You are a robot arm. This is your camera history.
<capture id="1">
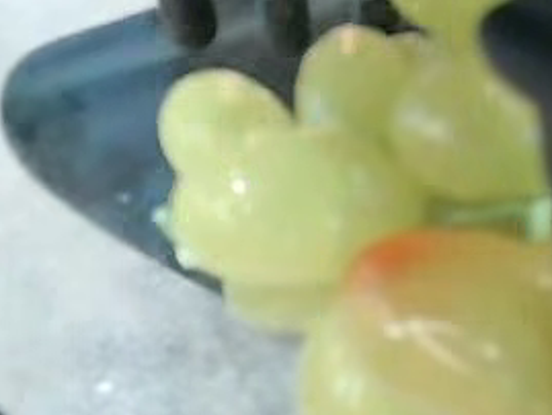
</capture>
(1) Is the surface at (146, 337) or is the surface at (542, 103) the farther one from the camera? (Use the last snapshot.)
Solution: The surface at (146, 337)
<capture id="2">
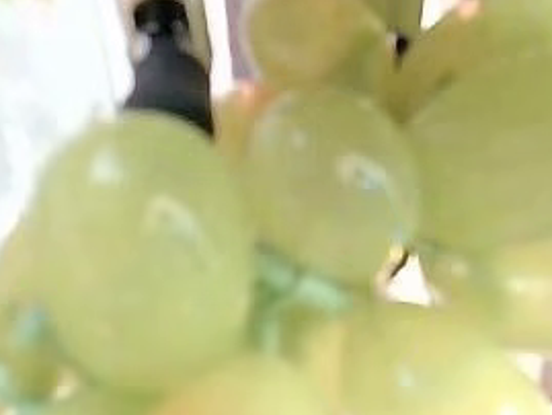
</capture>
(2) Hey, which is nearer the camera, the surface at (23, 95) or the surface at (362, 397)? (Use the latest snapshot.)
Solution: The surface at (362, 397)
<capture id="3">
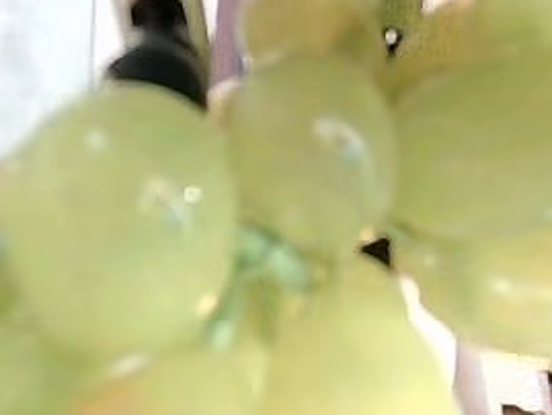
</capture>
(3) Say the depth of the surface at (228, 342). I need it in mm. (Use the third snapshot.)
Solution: Around 86 millimetres
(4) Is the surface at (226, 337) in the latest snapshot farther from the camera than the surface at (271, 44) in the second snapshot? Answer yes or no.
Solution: No
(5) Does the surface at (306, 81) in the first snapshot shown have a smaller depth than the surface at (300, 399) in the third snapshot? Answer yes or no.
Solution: No
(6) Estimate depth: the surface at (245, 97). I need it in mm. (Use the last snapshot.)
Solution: Around 88 millimetres
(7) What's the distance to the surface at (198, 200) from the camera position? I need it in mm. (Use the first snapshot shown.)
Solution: Around 134 millimetres
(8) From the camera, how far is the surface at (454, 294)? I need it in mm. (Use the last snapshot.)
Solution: Around 96 millimetres
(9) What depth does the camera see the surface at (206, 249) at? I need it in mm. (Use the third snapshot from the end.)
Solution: Around 132 millimetres
